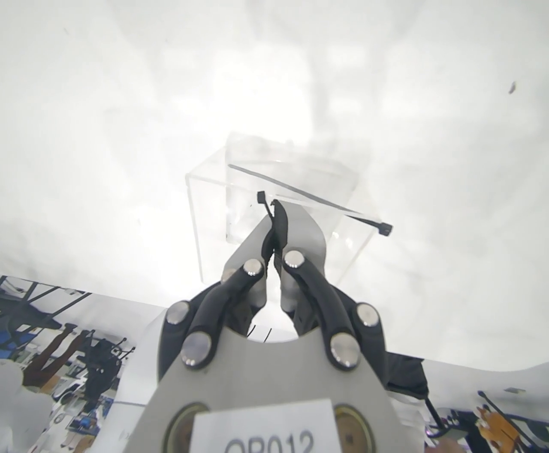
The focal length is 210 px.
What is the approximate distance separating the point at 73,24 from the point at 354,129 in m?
0.15

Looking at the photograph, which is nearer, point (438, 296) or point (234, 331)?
point (234, 331)

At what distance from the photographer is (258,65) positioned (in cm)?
8.9

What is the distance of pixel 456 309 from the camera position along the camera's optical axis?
0.17 meters

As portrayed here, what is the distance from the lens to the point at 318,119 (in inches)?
3.90

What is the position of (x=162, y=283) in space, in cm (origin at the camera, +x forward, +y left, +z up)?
(24.8, 14.8, -8.6)

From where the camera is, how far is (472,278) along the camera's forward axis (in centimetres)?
14.4

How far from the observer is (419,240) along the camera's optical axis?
0.13 metres

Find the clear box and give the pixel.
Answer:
(206, 223)

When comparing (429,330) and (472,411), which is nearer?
(429,330)

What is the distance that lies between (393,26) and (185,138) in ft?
0.37

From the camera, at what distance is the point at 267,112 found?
102mm

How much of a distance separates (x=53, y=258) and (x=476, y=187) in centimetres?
44.6

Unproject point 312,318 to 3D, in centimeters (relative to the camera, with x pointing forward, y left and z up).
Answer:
(7.0, -1.3, -3.6)

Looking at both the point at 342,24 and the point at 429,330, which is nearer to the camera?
the point at 342,24

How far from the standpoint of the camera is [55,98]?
117mm

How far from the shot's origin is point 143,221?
6.98 inches

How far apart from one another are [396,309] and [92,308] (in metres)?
3.70
